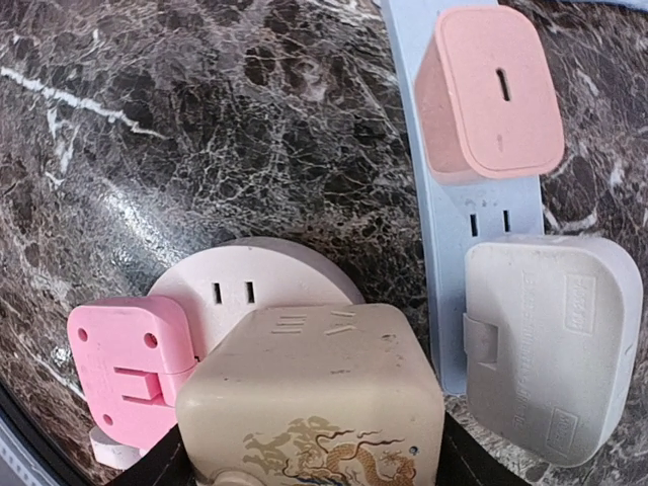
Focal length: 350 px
Input: With y measured downward from the top of the image, whose center has the lower y number, the pale-blue power strip at pixel 462,217 or the white plug at pixel 552,318?
Output: the pale-blue power strip
Input: If the pale-blue power strip at pixel 462,217 must leave the photo by the nearest side, which way does it travel, left or right?
Output: right
Input: In a depth map coloured red for near and blue for far, would the pale-blue power strip at pixel 462,217 be bluer than the white plug at pixel 552,318?
Output: yes
Input: If the white plug at pixel 552,318 gets towed away from the middle of the image, which side goes last, left or right?
Output: left
Input: After flipping this image so left swaps with right, is the white plug at pixel 552,318 on the left or right?
Output: left
Input: If the two objects were actually the same size, which would look smaller in the image, the pale-blue power strip at pixel 462,217 or the white plug at pixel 552,318?
Output: the pale-blue power strip
